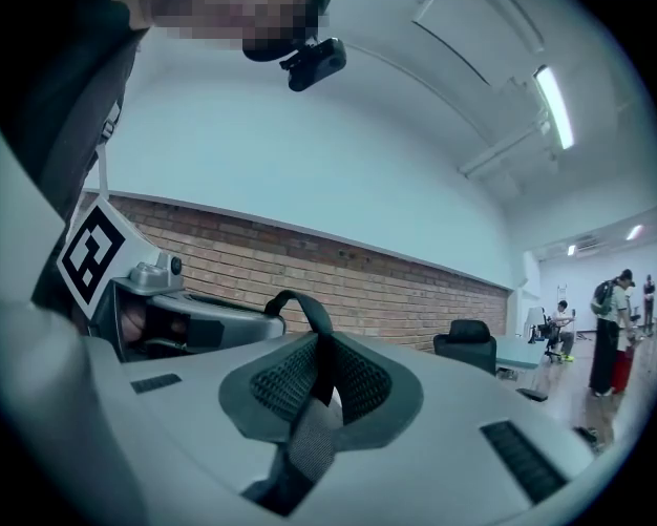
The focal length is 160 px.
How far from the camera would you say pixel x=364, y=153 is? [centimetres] 103.2
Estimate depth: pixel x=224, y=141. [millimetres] 732
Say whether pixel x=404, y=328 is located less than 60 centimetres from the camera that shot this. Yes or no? no
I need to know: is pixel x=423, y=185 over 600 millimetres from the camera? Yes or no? yes
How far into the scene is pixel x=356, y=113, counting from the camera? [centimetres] 109.7
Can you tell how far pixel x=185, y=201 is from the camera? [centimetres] 63.9
